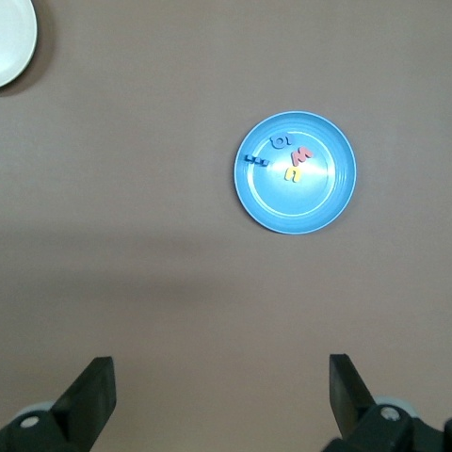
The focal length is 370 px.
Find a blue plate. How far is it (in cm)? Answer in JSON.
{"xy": [296, 162], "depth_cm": 60.2}
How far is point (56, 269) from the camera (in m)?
0.615
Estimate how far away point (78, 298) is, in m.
0.620
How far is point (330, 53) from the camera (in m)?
0.591
